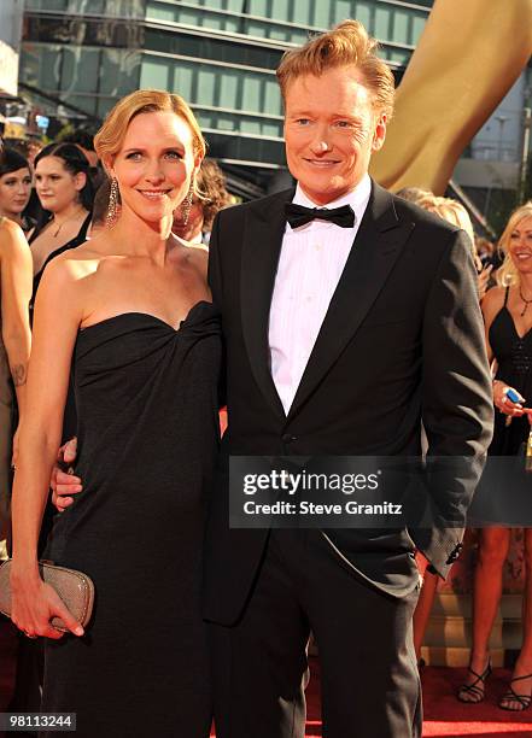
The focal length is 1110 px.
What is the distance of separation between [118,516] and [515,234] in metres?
2.75

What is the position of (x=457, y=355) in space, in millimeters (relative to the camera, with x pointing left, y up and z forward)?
(-391, 28, 2271)

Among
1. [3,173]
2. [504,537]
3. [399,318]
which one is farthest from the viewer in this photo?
[3,173]

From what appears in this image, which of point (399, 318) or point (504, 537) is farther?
point (504, 537)

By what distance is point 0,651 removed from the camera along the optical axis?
14.5ft

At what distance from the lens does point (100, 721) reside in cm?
248

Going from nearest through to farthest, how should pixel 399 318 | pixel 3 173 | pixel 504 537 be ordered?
1. pixel 399 318
2. pixel 504 537
3. pixel 3 173

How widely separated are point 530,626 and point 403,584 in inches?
89.4

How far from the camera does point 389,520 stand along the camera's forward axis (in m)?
2.30

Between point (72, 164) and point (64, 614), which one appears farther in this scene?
point (72, 164)

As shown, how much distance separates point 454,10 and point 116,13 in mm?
38664

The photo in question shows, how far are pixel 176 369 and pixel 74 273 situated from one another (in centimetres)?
30

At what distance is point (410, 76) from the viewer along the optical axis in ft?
19.7

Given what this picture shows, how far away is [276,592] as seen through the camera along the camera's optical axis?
229 cm

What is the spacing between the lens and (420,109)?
599 cm

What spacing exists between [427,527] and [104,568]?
2.34 feet

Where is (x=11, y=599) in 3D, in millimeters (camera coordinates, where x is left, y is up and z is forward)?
(568, -515, 2484)

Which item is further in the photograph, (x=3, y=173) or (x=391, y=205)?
(x=3, y=173)

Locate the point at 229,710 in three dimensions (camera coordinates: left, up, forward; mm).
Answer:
(76, -722, 2352)

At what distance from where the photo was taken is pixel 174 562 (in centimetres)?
246

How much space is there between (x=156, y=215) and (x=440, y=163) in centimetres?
369

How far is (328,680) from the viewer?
2287 mm

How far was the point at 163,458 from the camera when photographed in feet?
7.92
